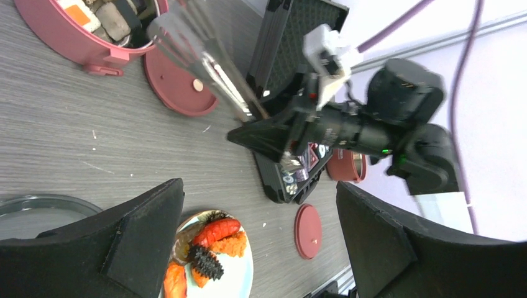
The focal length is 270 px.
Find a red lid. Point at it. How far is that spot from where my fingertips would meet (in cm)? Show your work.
Where the fingertips would meet: at (258, 182), depth ≈ 14.9 cm
Red lid: at (192, 102), depth ≈ 44.9 cm
Forward = object depth - fingertip depth = 44.9 - 14.9 = 30.0 cm
Right of the fingertips ≈ -11.5 cm
Down from the fingertips ≈ -9.9 cm
Total distance = √(forward² + right² + down²) = √(30.0² + (-11.5)² + (-9.9)²) = 33.6 cm
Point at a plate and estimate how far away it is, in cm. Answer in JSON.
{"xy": [233, 285], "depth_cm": 46.1}
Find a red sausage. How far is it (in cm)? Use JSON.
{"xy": [222, 228], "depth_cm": 41.9}
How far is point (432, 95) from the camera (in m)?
0.273
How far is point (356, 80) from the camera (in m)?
1.034
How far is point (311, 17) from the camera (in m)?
0.573
